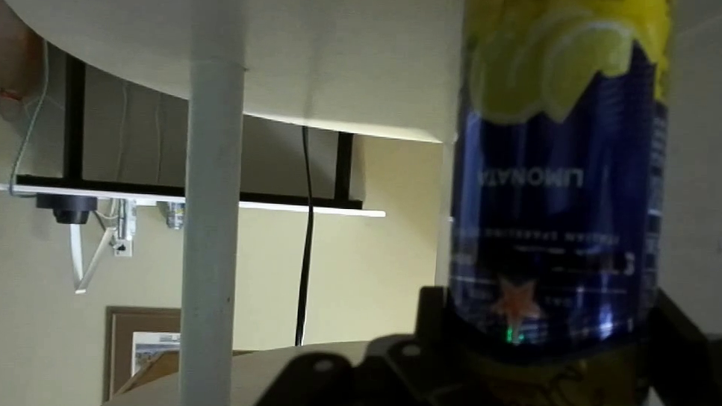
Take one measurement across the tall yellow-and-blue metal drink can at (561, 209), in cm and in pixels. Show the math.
Actual size ≈ 5.4 cm
Edge pixels: (451, 203), (662, 215)
Apparent size = √((662 − 451)² + (215 − 203)²) = 211 px
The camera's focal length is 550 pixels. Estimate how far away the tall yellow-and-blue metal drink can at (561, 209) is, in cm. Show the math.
Distance = focal length × actual size ÷ apparent size = 550 × 5.4 ÷ 211 = 14.1 cm
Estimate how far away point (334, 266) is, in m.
2.335
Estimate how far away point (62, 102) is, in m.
2.054
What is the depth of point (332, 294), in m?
2.349
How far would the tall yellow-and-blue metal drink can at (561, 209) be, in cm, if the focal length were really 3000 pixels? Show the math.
Distance = focal length × actual size ÷ apparent size = 3000 × 5.4 ÷ 211 = 76.8 cm
